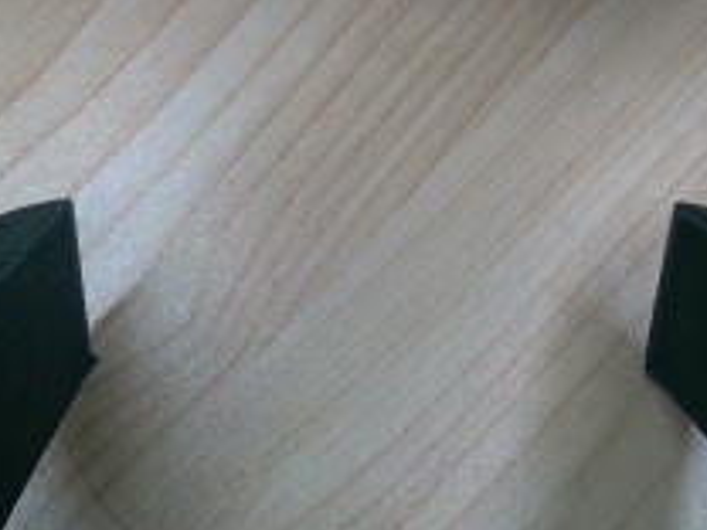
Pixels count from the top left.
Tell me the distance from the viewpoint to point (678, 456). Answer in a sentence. It's 4.0 inches away.
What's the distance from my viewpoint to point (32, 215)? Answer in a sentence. It's about 3.4 inches away.
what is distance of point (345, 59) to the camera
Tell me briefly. Depth: 5.0 inches.
